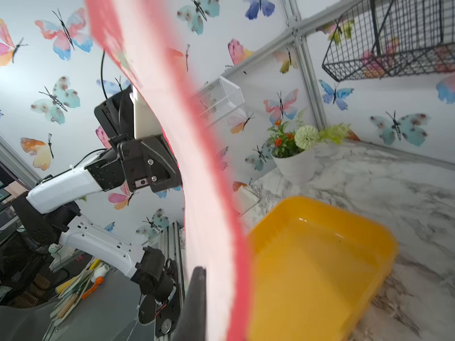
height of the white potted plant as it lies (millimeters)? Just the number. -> 176
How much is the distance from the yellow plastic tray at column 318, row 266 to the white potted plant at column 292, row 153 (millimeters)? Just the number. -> 309
